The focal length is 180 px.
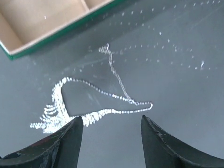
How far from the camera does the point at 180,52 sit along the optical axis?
0.844 ft

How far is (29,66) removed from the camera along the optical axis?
8.88 inches

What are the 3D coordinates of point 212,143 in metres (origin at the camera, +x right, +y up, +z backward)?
(0.174, -0.104, -0.307)

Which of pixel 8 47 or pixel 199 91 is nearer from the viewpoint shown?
pixel 8 47

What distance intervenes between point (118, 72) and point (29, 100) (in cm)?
12.1

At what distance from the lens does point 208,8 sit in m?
0.249

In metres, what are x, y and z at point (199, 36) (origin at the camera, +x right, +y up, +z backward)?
(0.122, 0.066, -0.257)

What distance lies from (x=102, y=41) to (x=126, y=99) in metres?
0.085

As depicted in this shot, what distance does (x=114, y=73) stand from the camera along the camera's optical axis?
0.247 metres

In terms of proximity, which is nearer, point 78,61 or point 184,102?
point 78,61

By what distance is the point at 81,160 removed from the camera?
0.268m

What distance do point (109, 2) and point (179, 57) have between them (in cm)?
13.5

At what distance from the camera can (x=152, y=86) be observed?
26.1cm

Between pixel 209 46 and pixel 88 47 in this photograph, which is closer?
pixel 88 47

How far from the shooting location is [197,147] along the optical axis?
0.994ft

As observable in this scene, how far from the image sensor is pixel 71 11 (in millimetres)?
215

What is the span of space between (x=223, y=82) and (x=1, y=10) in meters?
0.311

